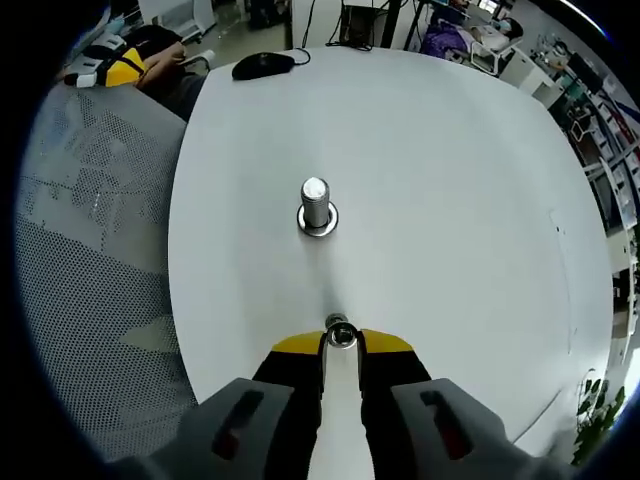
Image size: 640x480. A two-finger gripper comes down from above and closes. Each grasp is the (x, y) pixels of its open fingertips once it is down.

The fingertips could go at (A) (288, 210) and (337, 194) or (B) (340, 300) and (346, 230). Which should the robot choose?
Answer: A

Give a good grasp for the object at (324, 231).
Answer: [[290, 211], [341, 208]]

